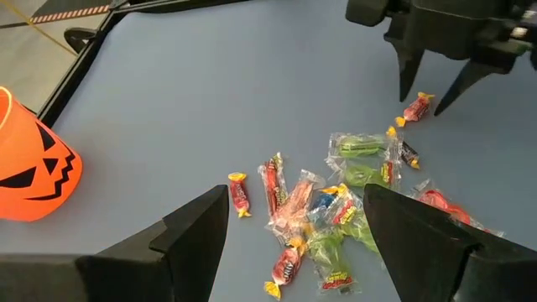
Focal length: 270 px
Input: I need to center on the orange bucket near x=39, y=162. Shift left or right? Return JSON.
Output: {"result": "left"}
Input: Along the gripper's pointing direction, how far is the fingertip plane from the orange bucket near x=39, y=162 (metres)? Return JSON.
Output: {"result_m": 0.193}
